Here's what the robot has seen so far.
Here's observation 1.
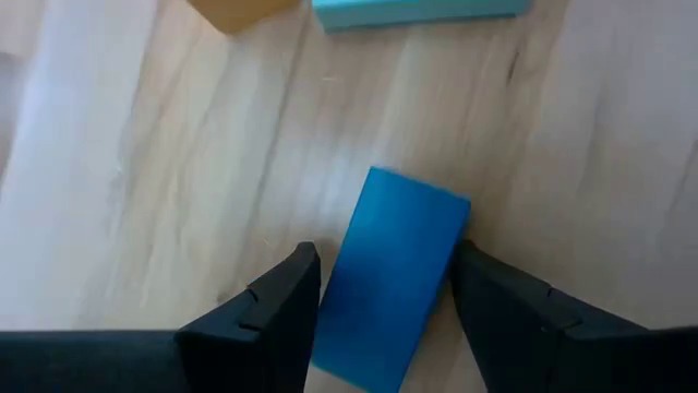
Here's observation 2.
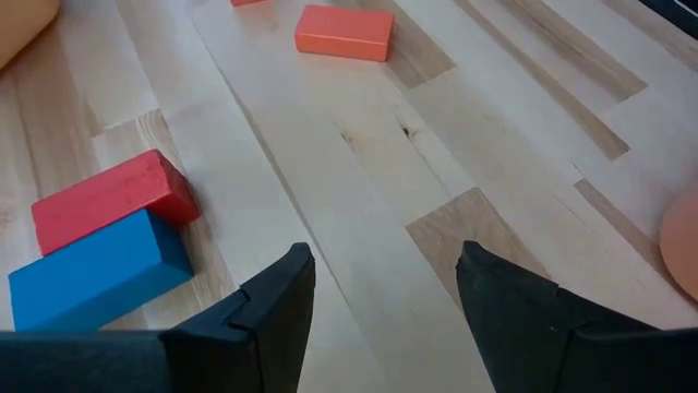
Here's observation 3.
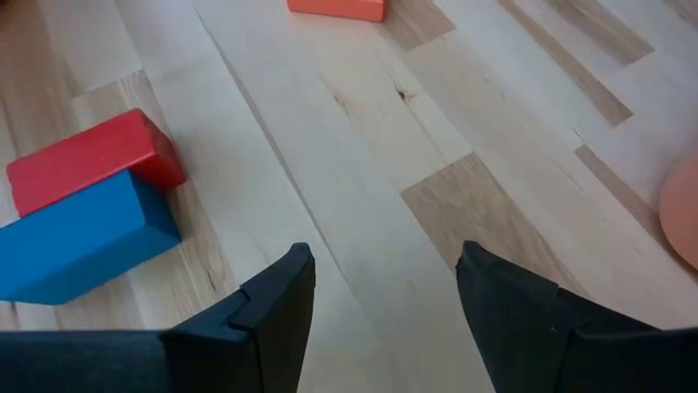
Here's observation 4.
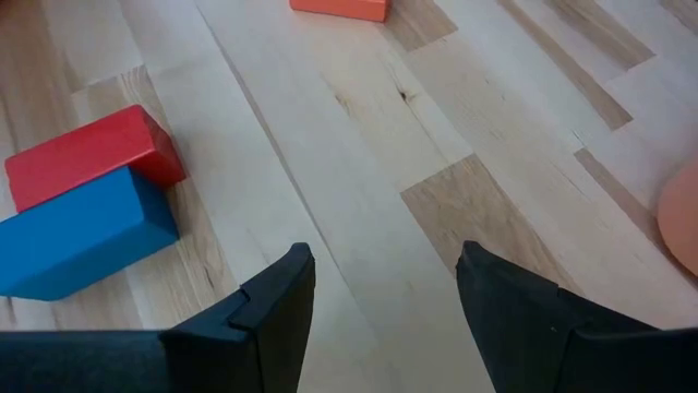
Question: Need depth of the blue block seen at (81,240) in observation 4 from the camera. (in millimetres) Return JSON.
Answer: {"answer_mm": 138}

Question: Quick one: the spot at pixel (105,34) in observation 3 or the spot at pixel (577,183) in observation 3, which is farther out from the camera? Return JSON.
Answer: {"answer": "spot at pixel (105,34) in observation 3"}

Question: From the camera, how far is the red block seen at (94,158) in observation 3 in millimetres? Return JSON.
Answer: {"answer_mm": 153}

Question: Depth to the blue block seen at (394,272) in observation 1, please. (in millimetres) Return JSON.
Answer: {"answer_mm": 93}

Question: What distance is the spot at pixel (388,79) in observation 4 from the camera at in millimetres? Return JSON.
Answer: {"answer_mm": 200}

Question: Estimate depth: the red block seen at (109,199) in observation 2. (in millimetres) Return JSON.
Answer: {"answer_mm": 161}

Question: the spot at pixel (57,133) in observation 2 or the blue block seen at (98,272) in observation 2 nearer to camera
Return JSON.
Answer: {"answer": "blue block seen at (98,272) in observation 2"}

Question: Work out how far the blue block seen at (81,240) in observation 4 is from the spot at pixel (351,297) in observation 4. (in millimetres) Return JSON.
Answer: {"answer_mm": 112}

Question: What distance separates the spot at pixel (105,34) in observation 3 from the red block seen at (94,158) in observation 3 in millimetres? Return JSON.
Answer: {"answer_mm": 116}

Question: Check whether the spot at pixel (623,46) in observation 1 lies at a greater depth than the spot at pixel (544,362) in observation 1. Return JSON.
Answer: {"answer": true}

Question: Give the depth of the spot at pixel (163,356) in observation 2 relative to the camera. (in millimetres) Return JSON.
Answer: {"answer_mm": 36}

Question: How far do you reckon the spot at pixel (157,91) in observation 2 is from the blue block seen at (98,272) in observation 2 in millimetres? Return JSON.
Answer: {"answer_mm": 129}

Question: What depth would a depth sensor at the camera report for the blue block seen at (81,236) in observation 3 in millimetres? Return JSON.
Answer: {"answer_mm": 140}

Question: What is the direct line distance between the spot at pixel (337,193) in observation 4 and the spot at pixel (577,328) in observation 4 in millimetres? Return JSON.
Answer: {"answer_mm": 127}

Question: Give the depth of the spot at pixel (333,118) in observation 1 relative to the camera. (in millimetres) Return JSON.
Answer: {"answer_mm": 105}

